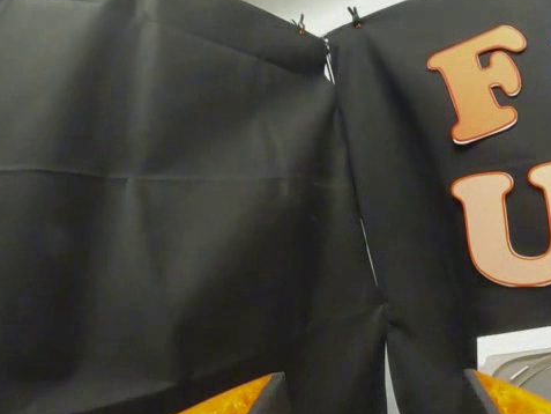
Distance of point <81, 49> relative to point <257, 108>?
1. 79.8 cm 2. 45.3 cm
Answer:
2
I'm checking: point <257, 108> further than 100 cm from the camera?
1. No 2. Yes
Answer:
1
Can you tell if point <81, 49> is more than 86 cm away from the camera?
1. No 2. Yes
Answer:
1
